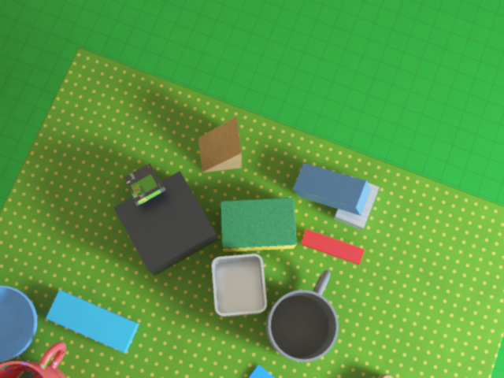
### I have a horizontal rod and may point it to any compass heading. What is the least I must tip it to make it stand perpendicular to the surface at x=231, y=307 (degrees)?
90 deg

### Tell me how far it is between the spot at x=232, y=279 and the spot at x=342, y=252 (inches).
6.2 inches

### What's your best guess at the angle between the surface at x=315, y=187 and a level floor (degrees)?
22 deg

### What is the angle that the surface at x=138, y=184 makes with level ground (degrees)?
56 deg

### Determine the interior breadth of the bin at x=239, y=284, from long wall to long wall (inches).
2.4 inches

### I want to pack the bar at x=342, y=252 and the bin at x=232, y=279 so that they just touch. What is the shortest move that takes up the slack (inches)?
2.5 inches

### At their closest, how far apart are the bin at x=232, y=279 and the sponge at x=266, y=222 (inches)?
0.5 inches

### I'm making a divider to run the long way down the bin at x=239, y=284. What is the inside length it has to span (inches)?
2.8 inches

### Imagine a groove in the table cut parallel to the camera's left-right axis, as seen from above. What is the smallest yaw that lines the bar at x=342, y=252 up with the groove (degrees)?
19 deg

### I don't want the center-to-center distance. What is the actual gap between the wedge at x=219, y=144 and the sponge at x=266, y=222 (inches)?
2.1 inches

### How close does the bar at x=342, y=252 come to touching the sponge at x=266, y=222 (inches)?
0.3 inches

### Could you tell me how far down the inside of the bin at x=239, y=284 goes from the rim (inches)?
2.3 inches

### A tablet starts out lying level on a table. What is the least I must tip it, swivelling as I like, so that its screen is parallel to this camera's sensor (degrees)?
12 deg

